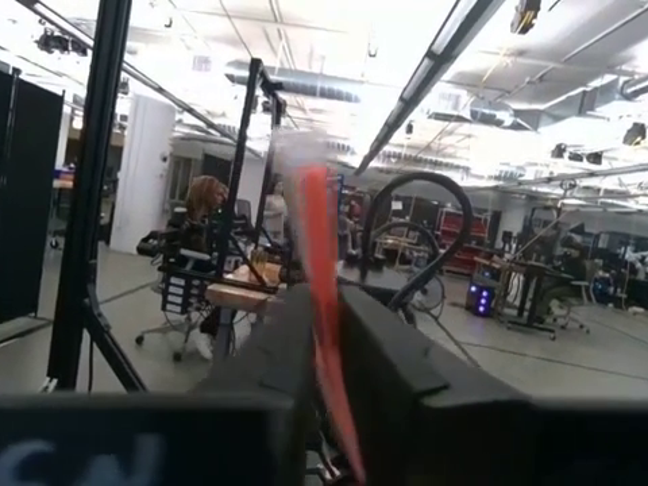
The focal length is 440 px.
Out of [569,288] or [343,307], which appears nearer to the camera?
[343,307]

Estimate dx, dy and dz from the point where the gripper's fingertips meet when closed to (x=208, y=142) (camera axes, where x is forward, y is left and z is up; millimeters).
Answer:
(4887, 1360, 1196)

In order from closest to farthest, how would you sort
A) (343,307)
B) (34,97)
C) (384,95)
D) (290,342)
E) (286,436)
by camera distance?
(286,436) → (290,342) → (343,307) → (34,97) → (384,95)

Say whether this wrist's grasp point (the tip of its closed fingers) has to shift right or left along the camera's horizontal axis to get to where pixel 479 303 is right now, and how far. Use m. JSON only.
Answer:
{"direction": "right", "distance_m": 1.773}

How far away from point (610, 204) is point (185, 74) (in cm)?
498.2

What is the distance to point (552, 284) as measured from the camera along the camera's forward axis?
5.11 m

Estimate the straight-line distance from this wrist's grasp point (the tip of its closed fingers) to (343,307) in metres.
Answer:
0.01

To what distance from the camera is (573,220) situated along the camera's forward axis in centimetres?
515.5

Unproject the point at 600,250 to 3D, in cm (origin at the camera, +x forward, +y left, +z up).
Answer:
(510.7, -302.8, -8.1)

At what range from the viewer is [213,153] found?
5011 mm

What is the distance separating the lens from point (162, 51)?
461.9 cm

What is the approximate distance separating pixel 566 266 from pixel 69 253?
5.44m

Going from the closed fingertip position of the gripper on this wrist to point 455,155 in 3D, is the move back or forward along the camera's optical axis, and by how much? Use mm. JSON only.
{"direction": "forward", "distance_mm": 5027}

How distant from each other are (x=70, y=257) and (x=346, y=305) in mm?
638

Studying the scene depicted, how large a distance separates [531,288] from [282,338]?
558.0 centimetres

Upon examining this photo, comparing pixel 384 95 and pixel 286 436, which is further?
pixel 384 95

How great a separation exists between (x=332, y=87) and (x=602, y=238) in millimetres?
3419

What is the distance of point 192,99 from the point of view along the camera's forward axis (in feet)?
15.69

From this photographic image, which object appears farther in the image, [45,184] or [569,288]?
[569,288]

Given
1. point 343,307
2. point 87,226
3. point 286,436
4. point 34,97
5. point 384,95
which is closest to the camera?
point 286,436

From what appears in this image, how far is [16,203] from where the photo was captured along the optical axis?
107.78 inches

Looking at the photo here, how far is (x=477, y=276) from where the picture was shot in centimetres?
522.1

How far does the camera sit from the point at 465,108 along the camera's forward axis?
478.2cm

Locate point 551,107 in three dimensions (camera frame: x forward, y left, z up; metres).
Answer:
(4.664, -2.306, 1.388)

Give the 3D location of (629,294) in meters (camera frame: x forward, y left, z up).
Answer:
(5.038, -3.289, -0.563)

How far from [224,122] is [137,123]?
0.96 metres

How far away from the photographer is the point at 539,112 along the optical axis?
4732 mm
